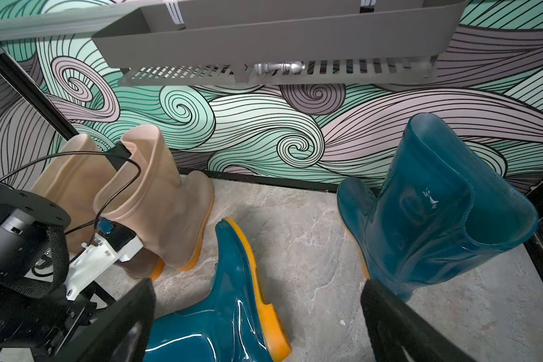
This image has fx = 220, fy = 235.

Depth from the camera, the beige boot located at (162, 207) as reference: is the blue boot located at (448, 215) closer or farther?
closer
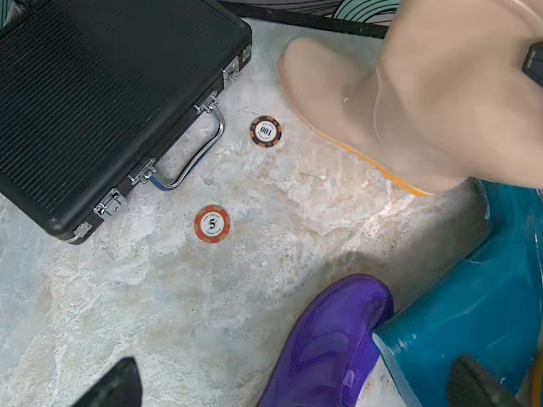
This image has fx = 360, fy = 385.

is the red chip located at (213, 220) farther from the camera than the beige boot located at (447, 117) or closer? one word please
farther
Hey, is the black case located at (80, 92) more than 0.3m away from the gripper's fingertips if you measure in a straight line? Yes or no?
yes
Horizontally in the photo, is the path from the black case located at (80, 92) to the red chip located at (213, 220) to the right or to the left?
right
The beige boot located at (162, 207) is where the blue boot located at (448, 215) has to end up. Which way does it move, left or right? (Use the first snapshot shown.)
left
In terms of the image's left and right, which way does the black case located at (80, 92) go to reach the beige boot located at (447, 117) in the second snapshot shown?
right
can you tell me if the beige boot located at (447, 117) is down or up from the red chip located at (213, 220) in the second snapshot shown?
up
